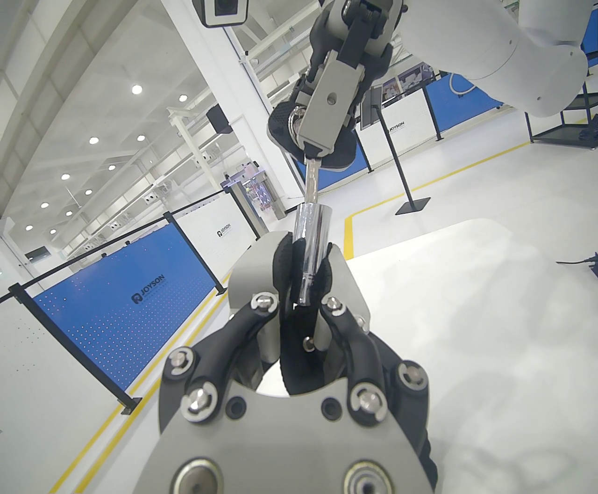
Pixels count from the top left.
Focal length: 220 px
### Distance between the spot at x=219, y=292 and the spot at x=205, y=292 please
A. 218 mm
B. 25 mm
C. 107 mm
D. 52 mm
A. 218 mm

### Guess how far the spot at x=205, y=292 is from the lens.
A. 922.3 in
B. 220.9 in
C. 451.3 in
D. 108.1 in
D. 108.1 in

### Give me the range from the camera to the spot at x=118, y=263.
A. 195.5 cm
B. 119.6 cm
A. 195.5 cm

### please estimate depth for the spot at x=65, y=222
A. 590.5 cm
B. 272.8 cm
A. 590.5 cm

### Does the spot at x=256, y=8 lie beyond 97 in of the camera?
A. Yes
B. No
A. Yes

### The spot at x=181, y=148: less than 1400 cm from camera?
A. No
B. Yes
B. Yes

